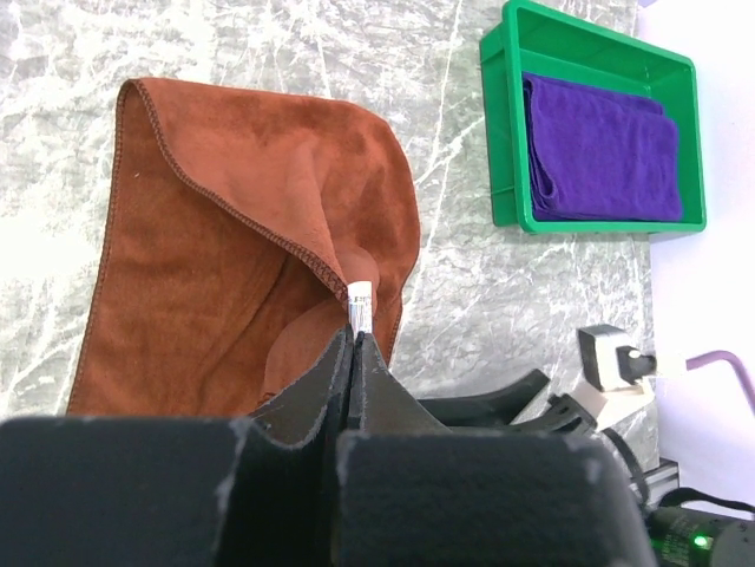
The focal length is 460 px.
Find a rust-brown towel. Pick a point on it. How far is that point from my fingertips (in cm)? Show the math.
Where the fingertips would meet: at (357, 341), depth ≈ 14.9 cm
Rust-brown towel: at (257, 201), depth ≈ 34.5 cm
Ahead = object depth - fingertip depth = 34.5 - 14.9 = 19.6 cm
Right of the fingertips ≈ -8.2 cm
Down from the fingertips ≈ -8.1 cm
Straight-line distance = √(ahead² + right² + down²) = √(19.6² + (-8.2)² + (-8.1)²) = 22.7 cm
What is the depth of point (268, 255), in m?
0.39
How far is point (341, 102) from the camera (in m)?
0.42
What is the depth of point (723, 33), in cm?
63.0
